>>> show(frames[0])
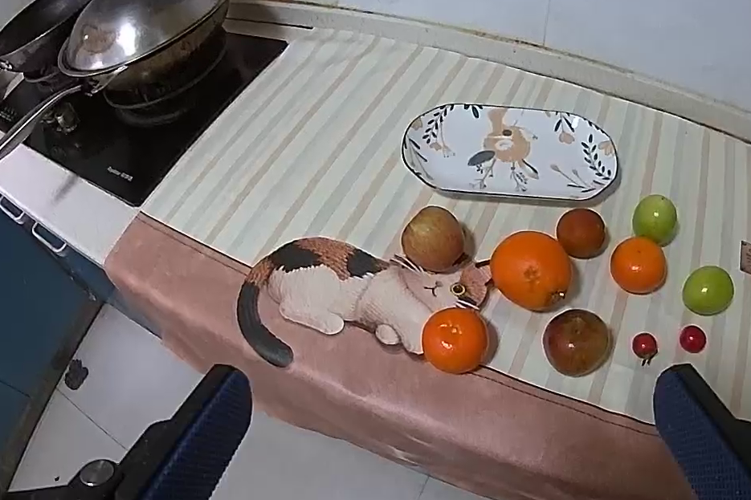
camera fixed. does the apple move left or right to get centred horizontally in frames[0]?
left
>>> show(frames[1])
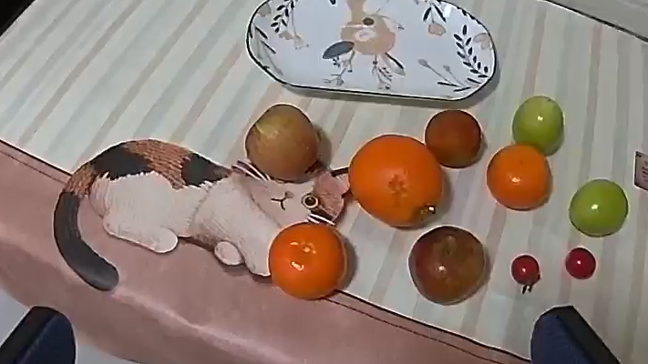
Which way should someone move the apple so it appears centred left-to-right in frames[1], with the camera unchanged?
left
